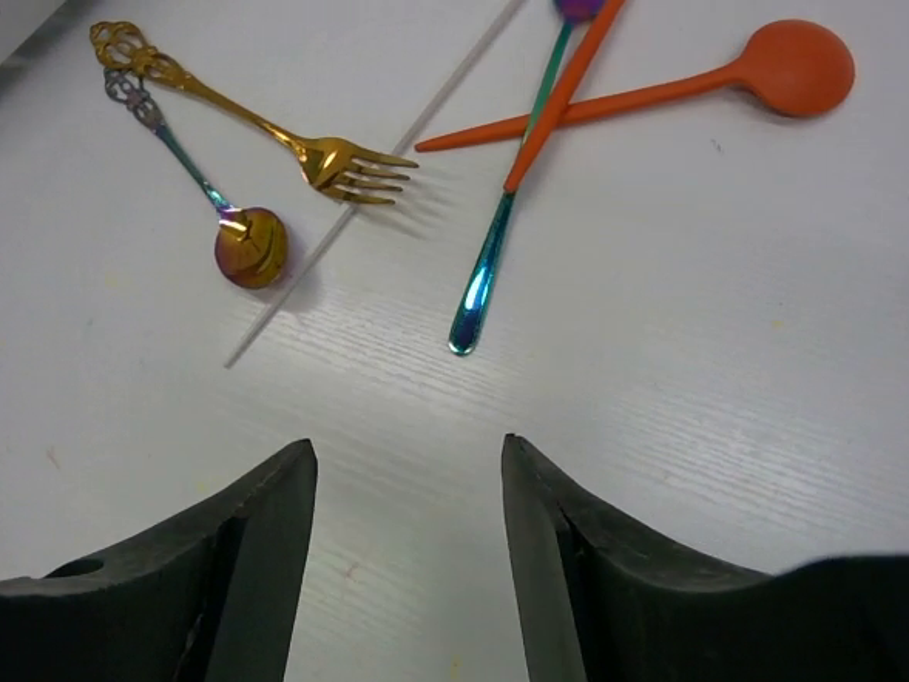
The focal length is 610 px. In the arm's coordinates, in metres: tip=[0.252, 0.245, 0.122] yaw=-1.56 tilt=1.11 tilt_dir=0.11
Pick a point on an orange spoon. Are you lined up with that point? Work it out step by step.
Orange spoon: at (794, 65)
Spot straight below the gripper: (466, 477)
Error right in the image ≈ 0.134 m
Error up in the image ≈ 0.154 m
Image right, in the arm's axes = (cos(yaw), sin(yaw)) = (cos(-1.56), sin(-1.56)) = (0.011, -1.000)
Image up, in the arm's axes = (-sin(yaw), cos(yaw)) = (1.000, 0.011)
Move = error right × image right + error up × image up = 0.134 × (0.011, -1.000) + 0.154 × (1.000, 0.011) = (0.155, -0.132) m
Goal = tip + move = (0.252, 0.245) + (0.155, -0.132) = (0.407, 0.113) m
Distance to move = √(0.155² + (-0.132)²) = 0.204 m
Lined up (within 0.02 m)? 0.204 ≥ 0.02, so no
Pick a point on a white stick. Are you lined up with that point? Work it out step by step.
White stick: at (324, 246)
Spot straight below the gripper: (466, 477)
Error right in the image ≈ -0.060 m
Error up in the image ≈ 0.102 m
Image right, in the arm's axes = (cos(yaw), sin(yaw)) = (cos(-1.56), sin(-1.56)) = (0.011, -1.000)
Image up, in the arm's axes = (-sin(yaw), cos(yaw)) = (1.000, 0.011)
Move = error right × image right + error up × image up = -0.060 × (0.011, -1.000) + 0.102 × (1.000, 0.011) = (0.101, 0.061) m
Goal = tip + move = (0.252, 0.245) + (0.101, 0.061) = (0.353, 0.306) m
Distance to move = √(0.101² + 0.061²) = 0.118 m
Lined up (within 0.02 m)? 0.118 ≥ 0.02, so no
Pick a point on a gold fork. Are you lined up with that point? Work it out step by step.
Gold fork: at (341, 168)
Spot straight below the gripper: (466, 477)
Error right in the image ≈ -0.052 m
Error up in the image ≈ 0.136 m
Image right, in the arm's axes = (cos(yaw), sin(yaw)) = (cos(-1.56), sin(-1.56)) = (0.011, -1.000)
Image up, in the arm's axes = (-sin(yaw), cos(yaw)) = (1.000, 0.011)
Move = error right × image right + error up × image up = -0.052 × (0.011, -1.000) + 0.136 × (1.000, 0.011) = (0.135, 0.053) m
Goal = tip + move = (0.252, 0.245) + (0.135, 0.053) = (0.387, 0.298) m
Distance to move = √(0.135² + 0.053²) = 0.145 m
Lined up (within 0.02 m)? 0.145 ≥ 0.02, so no
